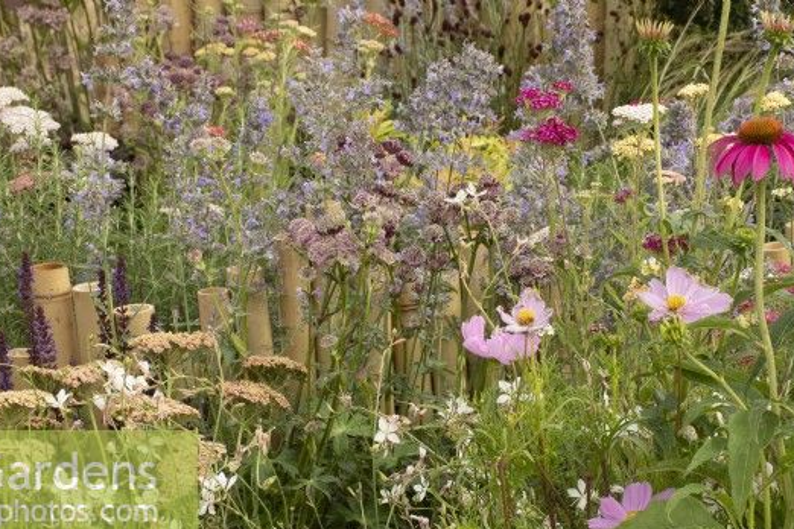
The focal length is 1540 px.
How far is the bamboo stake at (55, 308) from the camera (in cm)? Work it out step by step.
Endpoints: (48, 262), (66, 365)
Real span ≈ 24.5 cm
Apparent span = √((66 - 48)² + (365 - 262)²) = 105 px
Depth = focal length × real span / apparent span = 1540 × 24.5 / 105 = 359.3 cm
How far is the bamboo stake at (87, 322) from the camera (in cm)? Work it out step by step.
Endpoints: (85, 282), (86, 363)
Real span ≈ 18.9 cm
Apparent span = √((86 - 85)² + (363 - 282)²) = 81 px
Depth = focal length × real span / apparent span = 1540 × 18.9 / 81 = 359.3 cm
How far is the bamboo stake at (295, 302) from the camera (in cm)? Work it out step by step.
Endpoints: (289, 243), (298, 363)
Real span ≈ 29.0 cm
Apparent span = √((298 - 289)² + (363 - 243)²) = 120 px
Depth = focal length × real span / apparent span = 1540 × 29.0 / 120 = 372.2 cm
